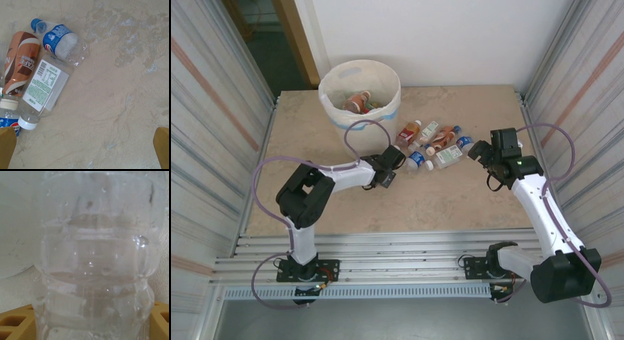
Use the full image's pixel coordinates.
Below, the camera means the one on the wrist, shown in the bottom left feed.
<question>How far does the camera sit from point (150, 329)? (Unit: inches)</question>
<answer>approx. 2.5 in</answer>
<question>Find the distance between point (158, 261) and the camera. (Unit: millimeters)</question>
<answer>approx. 90 mm</answer>
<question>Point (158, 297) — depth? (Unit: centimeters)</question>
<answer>approx. 9.1 cm</answer>
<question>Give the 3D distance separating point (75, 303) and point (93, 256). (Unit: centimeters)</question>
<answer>approx. 2.3 cm</answer>
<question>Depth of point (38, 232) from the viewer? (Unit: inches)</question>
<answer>approx. 3.7 in</answer>
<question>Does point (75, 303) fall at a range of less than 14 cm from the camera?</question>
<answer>yes</answer>
